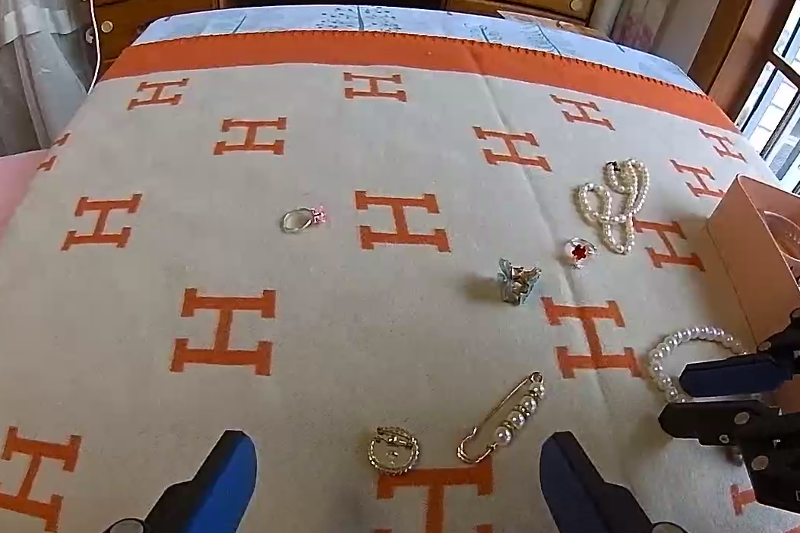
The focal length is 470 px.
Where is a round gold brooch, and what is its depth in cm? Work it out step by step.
Location: (393, 451)
Endpoints: (369, 443), (418, 459)
Span in pixels = sqrt((418 - 369)^2 + (459 - 443)^2) = 52 px
Physical span ≈ 2.0 cm
Distance from the camera = focal length * physical span / span in pixels = 470 * 2.0 / 52 = 18.1 cm
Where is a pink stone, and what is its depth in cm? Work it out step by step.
Location: (305, 219)
Endpoints: (280, 227), (323, 210)
Span in pixels = sqrt((323 - 280)^2 + (227 - 210)^2) = 46 px
Physical span ≈ 2.4 cm
Distance from the camera = focal length * physical span / span in pixels = 470 * 2.4 / 46 = 24.5 cm
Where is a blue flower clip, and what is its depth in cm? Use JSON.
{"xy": [517, 280], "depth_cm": 21.8}
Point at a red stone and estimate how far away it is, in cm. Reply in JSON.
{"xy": [580, 252], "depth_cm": 23.9}
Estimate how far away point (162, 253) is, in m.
0.221
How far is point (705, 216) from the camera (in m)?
0.288
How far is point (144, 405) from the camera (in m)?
0.177
